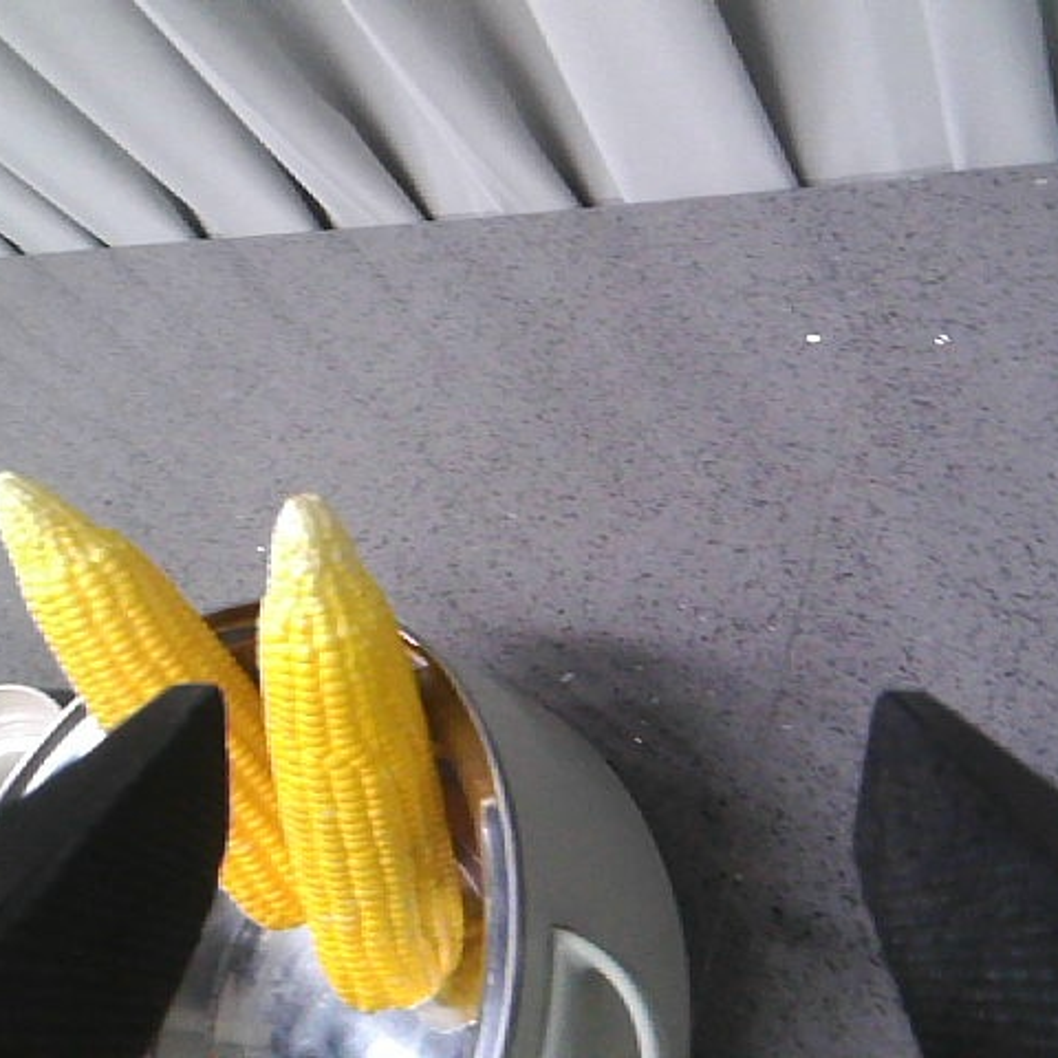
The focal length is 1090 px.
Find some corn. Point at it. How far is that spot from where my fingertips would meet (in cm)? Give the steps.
Where the fingertips would meet: at (553, 769), depth ≈ 12.0 cm
Corn: at (344, 721), depth ≈ 29.3 cm
Forward = object depth - fingertip depth = 29.3 - 12.0 = 17.3 cm
Right of the fingertips ≈ -5.6 cm
Down from the fingertips ≈ 3.0 cm
Straight-line distance = sqrt(forward^2 + right^2 + down^2) = sqrt(17.3^2 + (-5.6)^2 + 3.0^2) = 18.4 cm
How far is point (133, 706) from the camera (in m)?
0.340
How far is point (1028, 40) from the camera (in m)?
0.438
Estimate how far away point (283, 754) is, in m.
0.303
